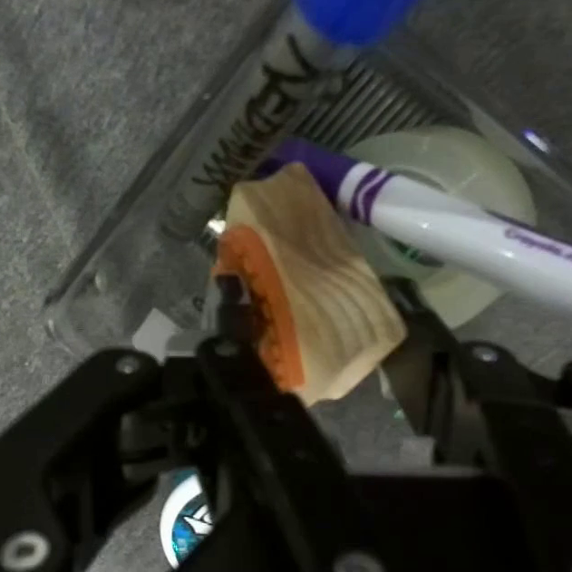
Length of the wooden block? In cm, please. It comes to about 4.8cm.
